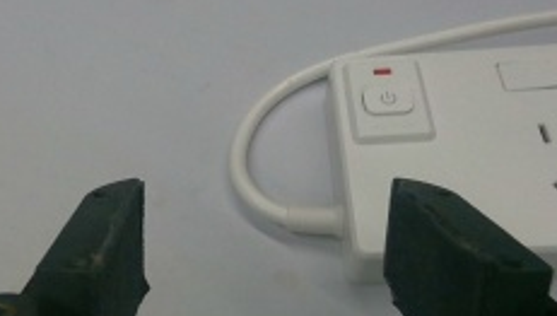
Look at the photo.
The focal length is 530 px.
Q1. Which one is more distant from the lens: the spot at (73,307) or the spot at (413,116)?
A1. the spot at (413,116)

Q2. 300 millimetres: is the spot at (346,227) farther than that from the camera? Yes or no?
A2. no

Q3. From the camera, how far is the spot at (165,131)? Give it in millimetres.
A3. ~231 millimetres

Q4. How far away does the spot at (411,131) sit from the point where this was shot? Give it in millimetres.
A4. ~195 millimetres

